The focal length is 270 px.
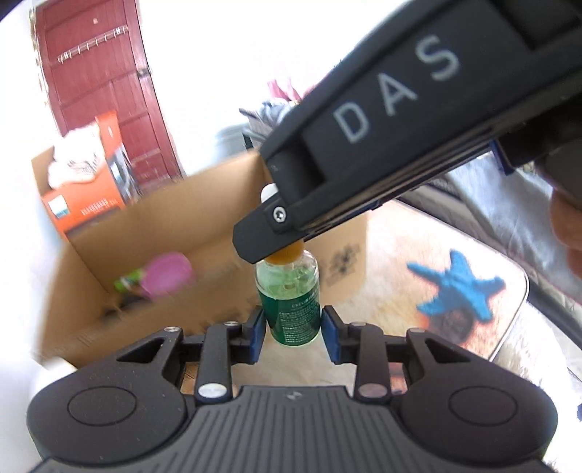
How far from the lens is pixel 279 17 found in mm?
1532

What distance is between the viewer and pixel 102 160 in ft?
3.07

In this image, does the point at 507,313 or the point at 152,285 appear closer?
the point at 507,313

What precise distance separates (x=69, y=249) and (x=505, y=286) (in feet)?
1.74

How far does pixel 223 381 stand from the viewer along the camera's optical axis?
0.214 feet

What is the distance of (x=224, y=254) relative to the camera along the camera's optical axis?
0.35 m

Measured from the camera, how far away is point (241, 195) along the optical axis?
390mm

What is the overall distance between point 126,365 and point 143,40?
212.0 centimetres

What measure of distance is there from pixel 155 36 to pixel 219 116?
2.742ft

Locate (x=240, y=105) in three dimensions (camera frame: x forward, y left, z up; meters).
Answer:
(1.204, 0.264, 0.717)

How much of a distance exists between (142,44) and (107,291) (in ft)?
6.18

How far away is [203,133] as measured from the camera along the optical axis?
1.82 meters

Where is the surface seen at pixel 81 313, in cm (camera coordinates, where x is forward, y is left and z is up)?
(24.1, 24.8, -7.5)

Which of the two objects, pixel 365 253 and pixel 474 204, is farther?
pixel 474 204

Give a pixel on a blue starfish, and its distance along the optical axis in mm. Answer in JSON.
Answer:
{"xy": [462, 287], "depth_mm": 240}

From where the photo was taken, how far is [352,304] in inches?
9.97

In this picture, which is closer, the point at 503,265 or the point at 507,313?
the point at 507,313

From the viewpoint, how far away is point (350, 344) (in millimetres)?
99

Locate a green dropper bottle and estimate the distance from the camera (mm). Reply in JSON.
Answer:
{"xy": [291, 303], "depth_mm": 117}
